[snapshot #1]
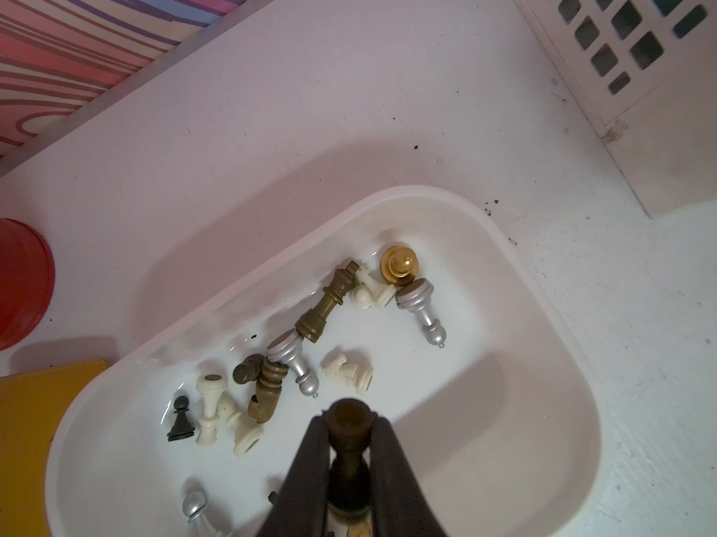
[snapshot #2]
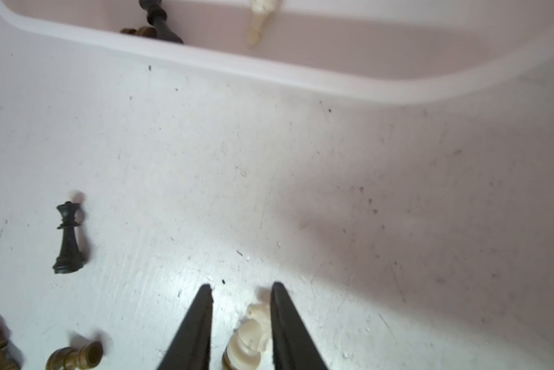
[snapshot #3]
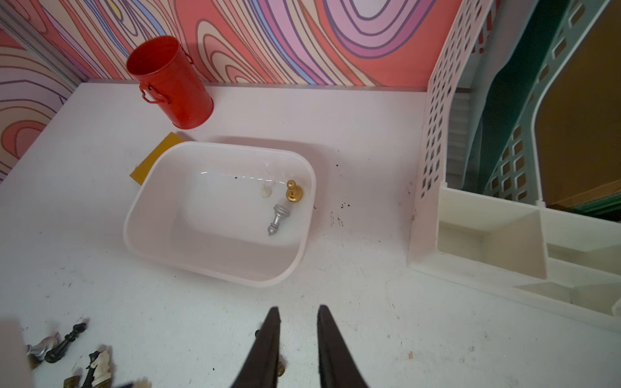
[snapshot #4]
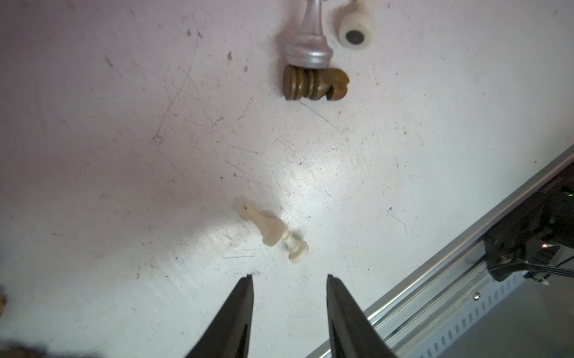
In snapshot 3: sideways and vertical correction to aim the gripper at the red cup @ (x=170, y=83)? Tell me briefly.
Move 22.2 centimeters to the left and 7.9 centimeters up.
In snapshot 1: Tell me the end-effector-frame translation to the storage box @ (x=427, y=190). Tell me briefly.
Roughly 4.0 centimeters to the right, 5.0 centimeters up and 8.8 centimeters forward.
